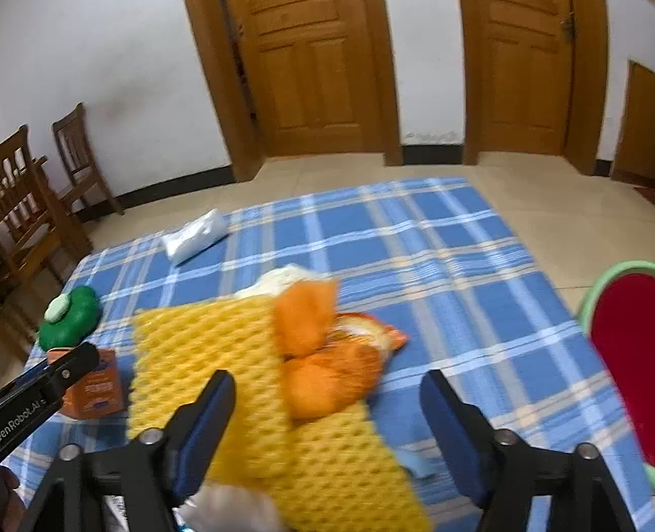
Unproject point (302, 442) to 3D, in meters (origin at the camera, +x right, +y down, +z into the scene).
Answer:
(-0.011, 0.077, 0.121)

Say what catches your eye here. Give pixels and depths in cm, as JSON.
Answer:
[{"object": "blue plaid tablecloth", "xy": [427, 245], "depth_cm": 26.9}]

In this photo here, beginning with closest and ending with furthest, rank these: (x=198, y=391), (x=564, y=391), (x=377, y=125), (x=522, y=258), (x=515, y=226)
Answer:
(x=198, y=391), (x=564, y=391), (x=522, y=258), (x=515, y=226), (x=377, y=125)

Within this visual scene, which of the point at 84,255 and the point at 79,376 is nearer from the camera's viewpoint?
the point at 79,376

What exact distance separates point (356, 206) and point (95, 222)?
257.3 centimetres

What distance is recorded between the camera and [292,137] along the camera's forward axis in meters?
1.910

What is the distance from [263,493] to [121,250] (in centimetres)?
38.9

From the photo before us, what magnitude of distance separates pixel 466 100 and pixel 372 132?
1.979 feet

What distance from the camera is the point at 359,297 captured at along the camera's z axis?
236 mm

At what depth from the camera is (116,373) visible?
17.7 centimetres

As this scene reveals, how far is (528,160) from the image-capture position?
162.2cm

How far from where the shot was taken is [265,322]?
132 mm

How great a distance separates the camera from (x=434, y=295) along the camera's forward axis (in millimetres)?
224

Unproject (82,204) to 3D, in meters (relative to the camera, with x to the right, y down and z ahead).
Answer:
(-1.970, -0.551, 1.924)

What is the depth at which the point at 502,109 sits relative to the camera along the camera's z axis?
60.64 inches

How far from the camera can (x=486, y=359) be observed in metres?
0.176

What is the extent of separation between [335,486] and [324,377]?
5.2cm

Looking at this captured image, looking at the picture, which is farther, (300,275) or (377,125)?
(377,125)
